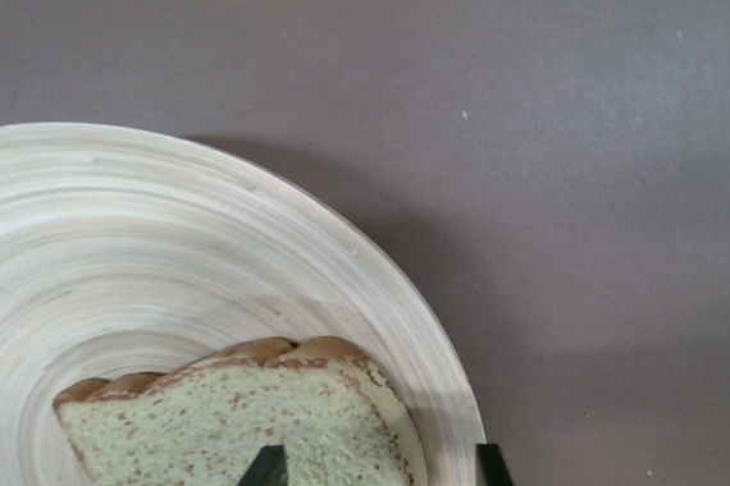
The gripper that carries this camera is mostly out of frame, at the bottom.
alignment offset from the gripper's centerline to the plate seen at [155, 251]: left 91 millimeters, then up 69 millimeters
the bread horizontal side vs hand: left
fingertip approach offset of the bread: 36 millimeters
